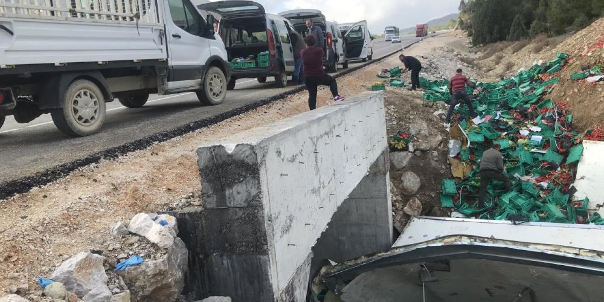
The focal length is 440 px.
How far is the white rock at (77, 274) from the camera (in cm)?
244.1
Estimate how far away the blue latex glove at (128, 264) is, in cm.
268.6
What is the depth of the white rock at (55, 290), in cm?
226.2
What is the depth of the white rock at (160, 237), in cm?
290.6
